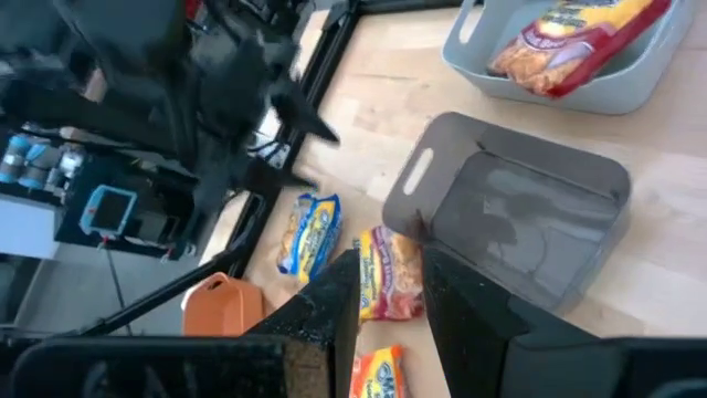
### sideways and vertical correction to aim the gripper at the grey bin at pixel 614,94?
Right: 0.21 m, up: 0.03 m

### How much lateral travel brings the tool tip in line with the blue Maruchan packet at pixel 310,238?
Left: 0.08 m

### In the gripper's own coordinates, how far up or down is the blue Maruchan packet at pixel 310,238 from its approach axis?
Down: 0.18 m

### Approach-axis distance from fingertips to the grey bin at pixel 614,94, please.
0.21 m

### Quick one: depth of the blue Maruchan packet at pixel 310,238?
0.53 m

